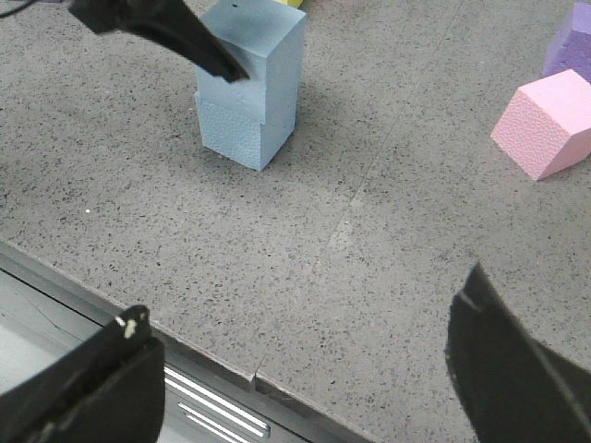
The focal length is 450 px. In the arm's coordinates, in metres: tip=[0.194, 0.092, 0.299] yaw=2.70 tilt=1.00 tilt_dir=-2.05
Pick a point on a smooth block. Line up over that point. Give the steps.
Smooth block: at (251, 142)
Where the gripper would land: below the picture
Offset right in the picture ≈ -0.029 m
Offset up in the picture ≈ 0.218 m
Picture right, in the arm's axes = (cos(yaw), sin(yaw)) = (cos(2.70), sin(2.70)) = (-0.904, 0.427)
Picture up, in the arm's axes = (-sin(yaw), cos(yaw)) = (-0.427, -0.904)
Move = offset right × picture right + offset up × picture up = -0.029 × (-0.904, 0.427) + 0.218 × (-0.427, -0.904) = (-0.067, -0.209) m
Target = tip + move = (0.194, 0.092) + (-0.067, -0.209) = (0.127, -0.117) m
Length of the move = √((-0.067)² + (-0.209)²) = 0.219 m
Lined up already (within 0.02 m)? 0.219 ≥ 0.02, so no
